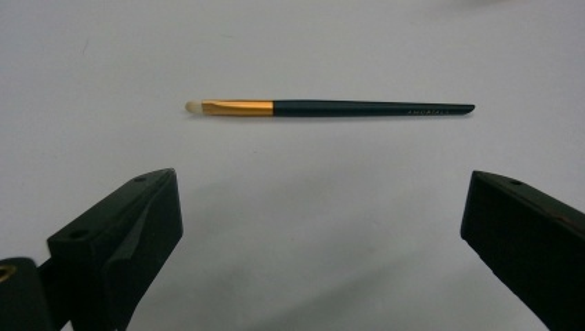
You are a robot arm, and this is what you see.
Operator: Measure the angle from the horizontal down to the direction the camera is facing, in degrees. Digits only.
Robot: 59
